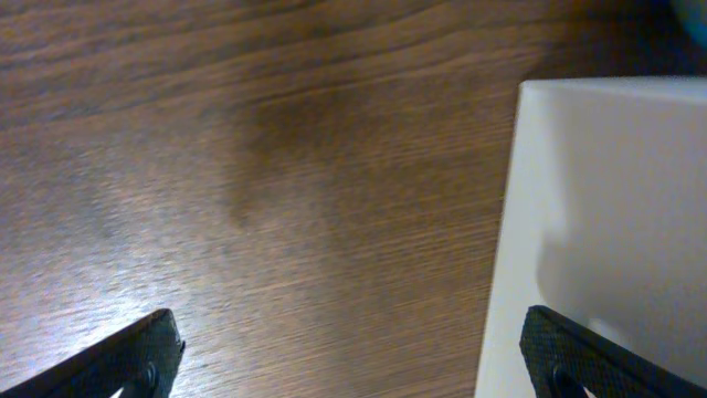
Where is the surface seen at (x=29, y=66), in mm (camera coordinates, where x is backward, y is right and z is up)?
(-93, -85, 35)

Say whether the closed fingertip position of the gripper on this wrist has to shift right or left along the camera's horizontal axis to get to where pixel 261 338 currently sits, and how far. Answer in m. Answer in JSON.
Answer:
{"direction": "left", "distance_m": 0.034}

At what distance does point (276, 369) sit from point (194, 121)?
97 millimetres

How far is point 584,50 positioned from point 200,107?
116 mm

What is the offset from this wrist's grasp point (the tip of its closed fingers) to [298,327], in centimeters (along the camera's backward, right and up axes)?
(-3.8, -2.0, -1.4)

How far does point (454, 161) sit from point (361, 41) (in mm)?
47

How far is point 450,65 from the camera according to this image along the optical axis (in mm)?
106

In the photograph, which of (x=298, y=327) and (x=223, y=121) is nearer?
(x=223, y=121)

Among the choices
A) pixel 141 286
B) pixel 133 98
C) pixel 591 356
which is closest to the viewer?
pixel 591 356

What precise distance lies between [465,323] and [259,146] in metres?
0.10

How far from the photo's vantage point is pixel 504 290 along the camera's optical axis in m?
0.13

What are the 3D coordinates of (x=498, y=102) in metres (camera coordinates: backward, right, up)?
(-0.112, 0.045, 0.030)

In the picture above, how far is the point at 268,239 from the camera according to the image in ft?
0.39

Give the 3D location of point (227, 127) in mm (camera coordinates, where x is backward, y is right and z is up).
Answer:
(-104, -37, 21)

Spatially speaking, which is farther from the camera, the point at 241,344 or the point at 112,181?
the point at 241,344

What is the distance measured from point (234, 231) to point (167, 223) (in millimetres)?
21

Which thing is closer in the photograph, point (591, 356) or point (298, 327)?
point (591, 356)

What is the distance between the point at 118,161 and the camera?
10.3cm

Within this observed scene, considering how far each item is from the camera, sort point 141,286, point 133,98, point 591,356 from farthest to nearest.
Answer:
point 141,286 → point 133,98 → point 591,356

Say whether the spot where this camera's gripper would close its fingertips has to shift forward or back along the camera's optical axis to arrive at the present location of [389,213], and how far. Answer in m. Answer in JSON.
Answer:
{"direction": "forward", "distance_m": 0.026}

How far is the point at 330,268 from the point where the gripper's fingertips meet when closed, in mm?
33

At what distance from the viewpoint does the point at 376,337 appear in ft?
0.46

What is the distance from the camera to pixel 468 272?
0.441 feet

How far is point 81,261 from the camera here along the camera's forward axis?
0.371 feet

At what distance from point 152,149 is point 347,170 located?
0.188 ft

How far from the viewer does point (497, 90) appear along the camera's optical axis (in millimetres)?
110

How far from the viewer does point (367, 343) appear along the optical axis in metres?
0.14
